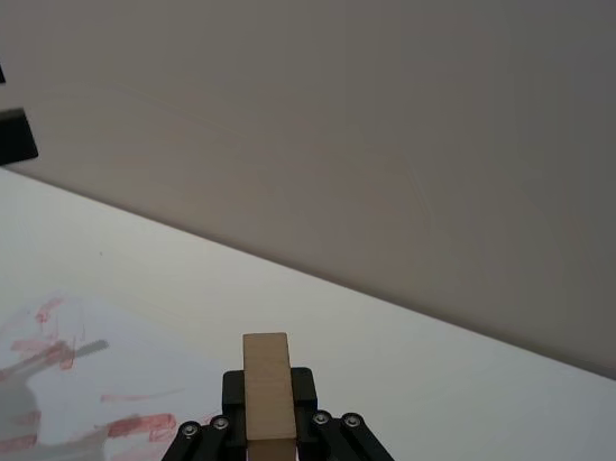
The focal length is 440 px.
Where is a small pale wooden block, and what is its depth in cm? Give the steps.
Pixel: (268, 375)
Endpoints: (246, 403), (292, 401)
Apparent span = √((292 − 246)² + (403 − 401)²) = 46 px
Physical span ≈ 1.6 cm
Distance = focal length × physical span / apparent span = 440 × 1.6 / 46 = 15.3 cm
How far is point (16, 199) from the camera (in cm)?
55.2
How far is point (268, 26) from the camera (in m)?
0.368
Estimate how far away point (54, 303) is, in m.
0.377
